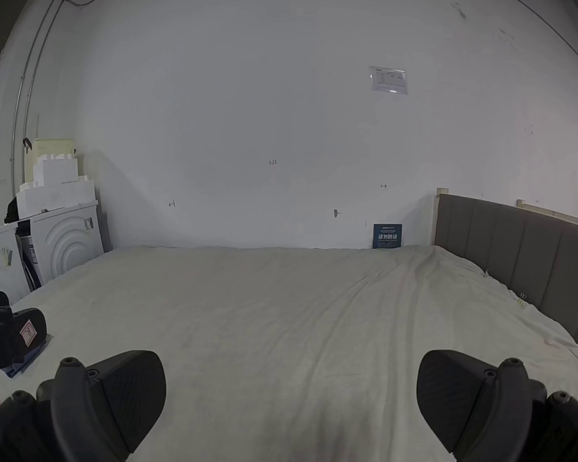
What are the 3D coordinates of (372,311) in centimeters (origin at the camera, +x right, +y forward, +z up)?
(22.8, 56.5, -21.8)

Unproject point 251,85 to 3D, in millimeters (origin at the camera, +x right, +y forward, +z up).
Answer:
(-213, 1124, 835)

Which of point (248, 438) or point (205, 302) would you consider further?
point (205, 302)

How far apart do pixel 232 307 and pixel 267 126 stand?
38.37 inches

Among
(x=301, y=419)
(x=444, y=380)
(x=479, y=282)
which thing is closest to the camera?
(x=444, y=380)

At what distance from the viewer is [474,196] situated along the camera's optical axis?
1142 mm

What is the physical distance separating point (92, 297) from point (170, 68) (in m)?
1.386

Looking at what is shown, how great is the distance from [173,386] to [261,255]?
800 mm

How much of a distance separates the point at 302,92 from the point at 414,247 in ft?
3.443

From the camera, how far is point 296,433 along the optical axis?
25.4 centimetres

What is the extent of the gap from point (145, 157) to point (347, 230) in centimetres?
134.7

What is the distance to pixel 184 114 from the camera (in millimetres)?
1177

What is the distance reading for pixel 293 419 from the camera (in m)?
0.280

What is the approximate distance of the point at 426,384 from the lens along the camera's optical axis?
0.069 m

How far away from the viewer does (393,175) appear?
3.866 feet

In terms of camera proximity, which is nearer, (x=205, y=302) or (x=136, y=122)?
(x=205, y=302)

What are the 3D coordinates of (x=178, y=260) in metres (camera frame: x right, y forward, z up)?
(-0.536, 1.017, -0.138)

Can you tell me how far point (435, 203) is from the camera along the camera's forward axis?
3.682 feet

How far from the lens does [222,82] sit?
3.691 feet

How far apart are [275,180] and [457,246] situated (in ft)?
3.252

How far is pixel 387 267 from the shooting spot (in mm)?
841

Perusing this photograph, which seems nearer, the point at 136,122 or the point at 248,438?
the point at 248,438

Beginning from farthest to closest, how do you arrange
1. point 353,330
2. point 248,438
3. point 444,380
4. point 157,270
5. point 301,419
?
point 157,270, point 353,330, point 301,419, point 248,438, point 444,380
